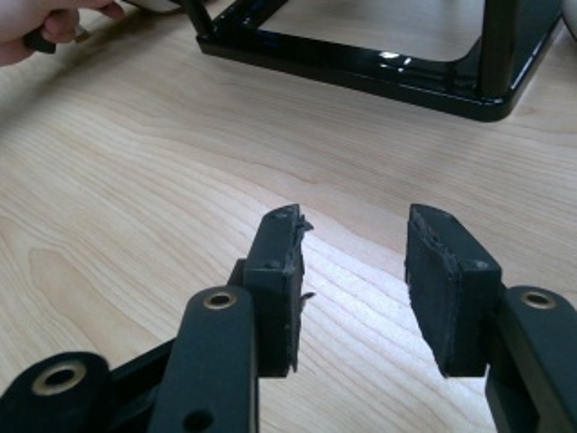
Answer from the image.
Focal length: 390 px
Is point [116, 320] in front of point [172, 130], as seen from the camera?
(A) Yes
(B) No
(A) Yes
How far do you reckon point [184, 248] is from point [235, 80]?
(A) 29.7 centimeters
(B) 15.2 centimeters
(B) 15.2 centimeters
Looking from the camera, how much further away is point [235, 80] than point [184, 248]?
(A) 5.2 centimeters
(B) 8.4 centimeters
(B) 8.4 centimeters
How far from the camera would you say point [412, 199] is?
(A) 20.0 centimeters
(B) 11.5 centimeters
(A) 20.0 centimeters
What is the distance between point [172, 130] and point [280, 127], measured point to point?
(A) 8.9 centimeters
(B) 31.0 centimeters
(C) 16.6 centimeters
(A) 8.9 centimeters
